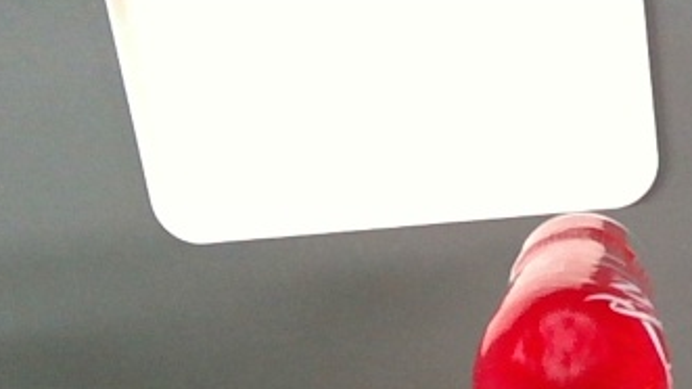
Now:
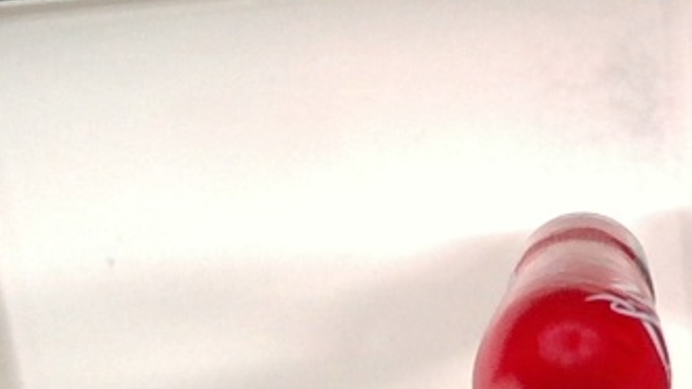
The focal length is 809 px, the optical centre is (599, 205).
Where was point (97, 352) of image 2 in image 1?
[210, 119]
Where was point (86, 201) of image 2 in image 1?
[201, 12]
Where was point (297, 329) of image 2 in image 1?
[346, 101]
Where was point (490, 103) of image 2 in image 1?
out of view
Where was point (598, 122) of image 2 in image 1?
out of view
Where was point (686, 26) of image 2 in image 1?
out of view
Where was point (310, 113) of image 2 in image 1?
out of view
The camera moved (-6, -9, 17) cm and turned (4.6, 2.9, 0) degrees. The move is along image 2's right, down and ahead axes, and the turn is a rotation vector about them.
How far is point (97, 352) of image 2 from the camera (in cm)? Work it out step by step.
In image 1: (210, 119)
Lens distortion: small
Without the rotation = (210, 119) rotated by (-4.6, -2.9, 0) degrees = (161, 183)
Parallax in y = 183 - 352 = -169 px
Pixels from centre = 183 - 205 = -22 px
Depth = (focal length × move down - pixels from centre × move ahead) / parallax = (809 × (-9) - (-22) × 17) / (-169) = (-7281 - (-374)) / (-169) = -6907 / (-169) = 40.9 cm
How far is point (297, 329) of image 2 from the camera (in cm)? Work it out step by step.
In image 1: (346, 101)
Lens distortion: small
Without the rotation = (346, 101) rotated by (-4.6, -2.9, 0) degrees = (302, 165)
Parallax in y = 165 - 329 = -164 px
Pixels from centre = 165 - 205 = -40 px
Depth = (focal length × move down - pixels from centre × move ahead) / parallax = (809 × (-9) - (-40) × 17) / (-164) = (-7281 - (-680)) / (-164) = -6601 / (-164) = 40.2 cm
